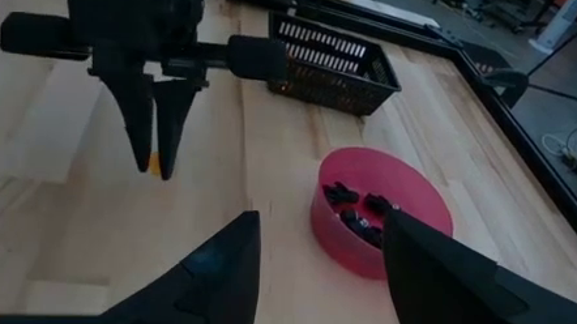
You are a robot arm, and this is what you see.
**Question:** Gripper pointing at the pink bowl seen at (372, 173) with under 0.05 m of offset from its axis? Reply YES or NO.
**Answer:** NO

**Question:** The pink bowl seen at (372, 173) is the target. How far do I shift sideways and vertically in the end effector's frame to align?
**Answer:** right: 0.075 m / down: 0.100 m

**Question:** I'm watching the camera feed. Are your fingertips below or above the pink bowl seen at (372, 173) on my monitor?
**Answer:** below

